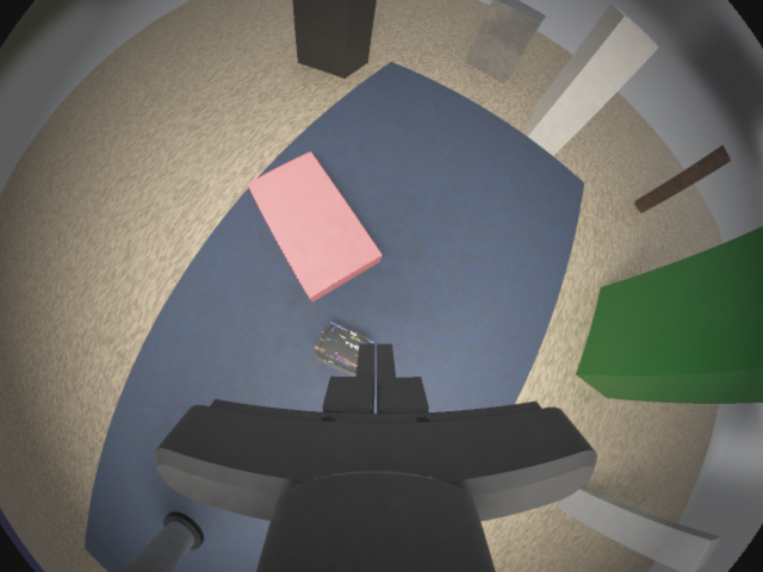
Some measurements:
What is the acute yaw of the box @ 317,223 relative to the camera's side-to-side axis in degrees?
Roughly 57 degrees
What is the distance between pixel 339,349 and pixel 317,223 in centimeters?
Roughly 20.7cm
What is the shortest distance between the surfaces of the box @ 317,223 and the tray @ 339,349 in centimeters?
Roughly 4.4cm
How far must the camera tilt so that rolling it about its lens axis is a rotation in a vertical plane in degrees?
Roughly 75 degrees
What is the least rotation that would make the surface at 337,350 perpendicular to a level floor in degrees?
Roughly 90 degrees
